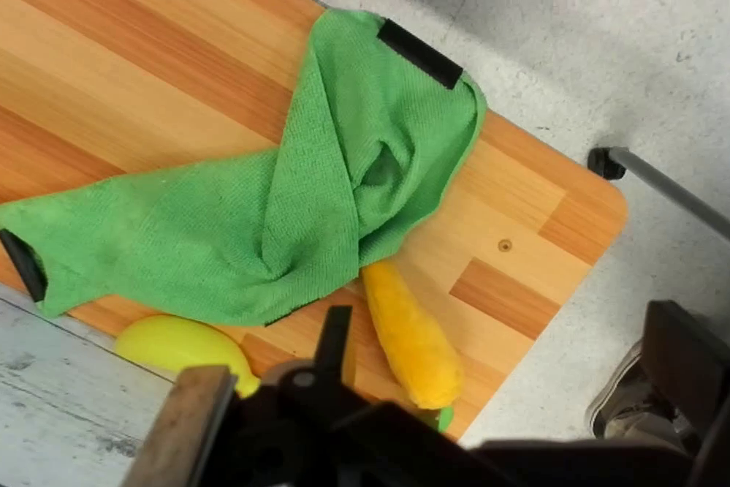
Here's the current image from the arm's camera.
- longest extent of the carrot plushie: 4in.
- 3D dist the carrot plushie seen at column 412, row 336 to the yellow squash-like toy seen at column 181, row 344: 6in.
